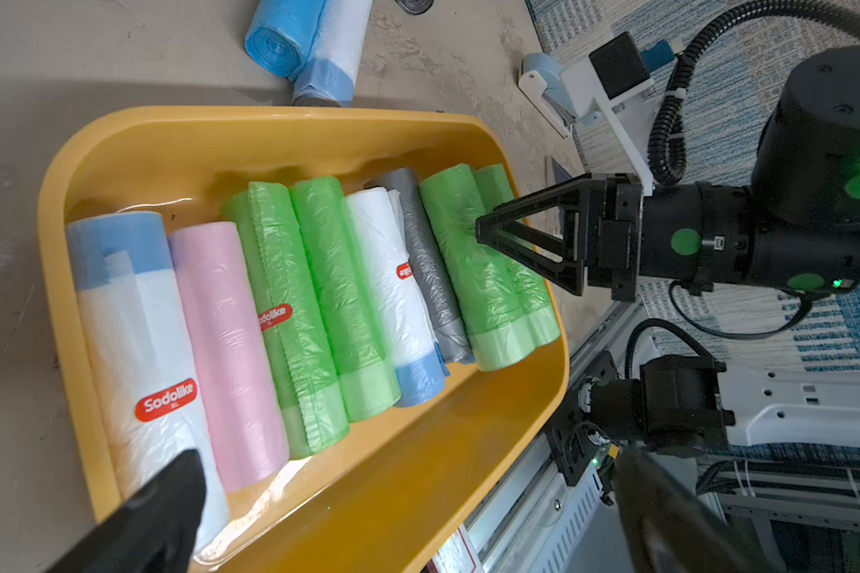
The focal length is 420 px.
Shifting the grey plastic roll located at (401, 181) onto where the white roll located at (326, 79) is means going, along the camera's axes, 0.055 m to the left, 0.069 m up and 0.021 m back.
Along the image's vertical axis, the grey plastic roll located at (401, 181) is displaced from the green roll located at (364, 363) in this direction: up.
Best lateral move for the gripper to clear the green roll located at (364, 363): right.
